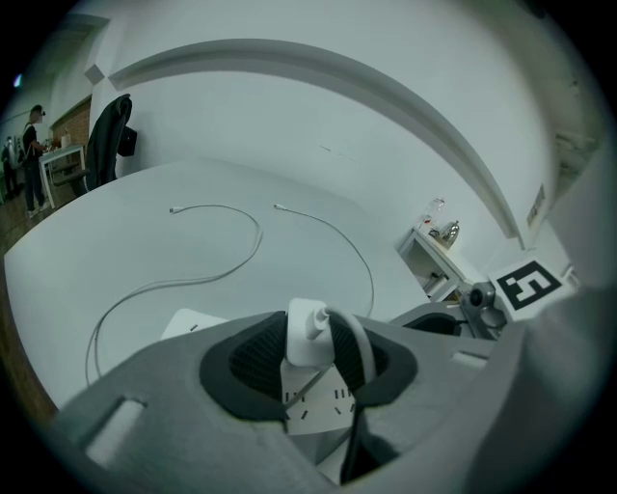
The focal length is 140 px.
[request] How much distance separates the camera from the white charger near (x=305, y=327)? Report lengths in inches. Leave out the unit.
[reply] 3.6
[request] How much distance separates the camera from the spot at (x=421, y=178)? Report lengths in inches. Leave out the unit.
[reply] 32.3
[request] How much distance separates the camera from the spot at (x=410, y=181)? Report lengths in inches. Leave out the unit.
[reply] 33.3
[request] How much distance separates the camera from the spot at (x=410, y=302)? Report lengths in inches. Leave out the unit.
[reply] 10.5
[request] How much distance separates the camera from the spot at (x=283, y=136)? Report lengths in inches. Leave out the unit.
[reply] 29.8
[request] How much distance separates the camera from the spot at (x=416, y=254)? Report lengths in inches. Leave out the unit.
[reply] 43.2
